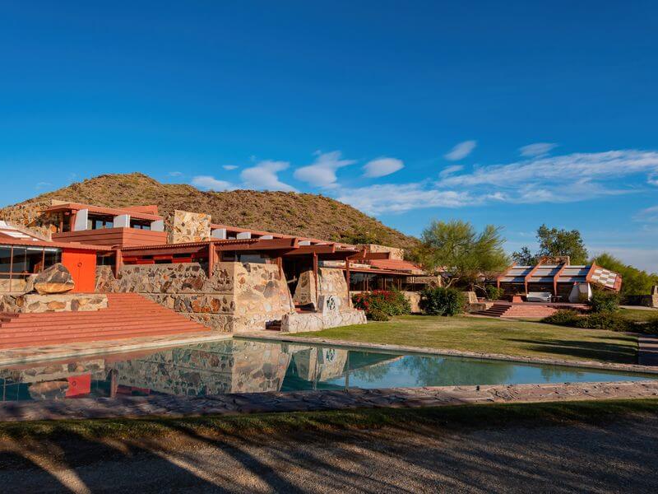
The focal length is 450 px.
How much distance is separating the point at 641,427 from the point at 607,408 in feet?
2.41

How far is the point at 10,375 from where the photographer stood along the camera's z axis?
381 inches

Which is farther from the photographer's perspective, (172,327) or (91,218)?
(91,218)

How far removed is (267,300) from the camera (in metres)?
19.2

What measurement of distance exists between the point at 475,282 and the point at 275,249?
2667 cm

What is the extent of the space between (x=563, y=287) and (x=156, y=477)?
41306 mm

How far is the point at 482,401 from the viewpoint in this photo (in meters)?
7.19

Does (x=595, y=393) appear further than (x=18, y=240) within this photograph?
No

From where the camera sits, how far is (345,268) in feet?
82.5

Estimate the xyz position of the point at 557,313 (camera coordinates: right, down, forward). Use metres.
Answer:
(12.77, 3.71, 25.07)

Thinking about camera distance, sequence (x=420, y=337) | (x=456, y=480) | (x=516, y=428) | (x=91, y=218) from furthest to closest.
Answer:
1. (x=91, y=218)
2. (x=420, y=337)
3. (x=516, y=428)
4. (x=456, y=480)

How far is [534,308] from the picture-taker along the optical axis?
29.8 metres

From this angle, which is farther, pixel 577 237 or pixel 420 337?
pixel 577 237

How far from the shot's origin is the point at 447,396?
7.34 meters

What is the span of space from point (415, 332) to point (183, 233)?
15092 millimetres

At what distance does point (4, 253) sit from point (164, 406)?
18.7 m

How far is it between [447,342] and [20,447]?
12.3 m

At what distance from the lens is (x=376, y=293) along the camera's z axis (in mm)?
25598

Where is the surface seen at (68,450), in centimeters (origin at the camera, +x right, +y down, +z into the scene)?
(-260, 204, 451)

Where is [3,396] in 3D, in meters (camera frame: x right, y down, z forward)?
(-5.81, 2.67, 8.05)

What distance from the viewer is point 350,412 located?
609 centimetres

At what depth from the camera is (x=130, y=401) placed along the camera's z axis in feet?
22.2

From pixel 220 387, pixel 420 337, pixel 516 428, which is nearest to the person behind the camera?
pixel 516 428
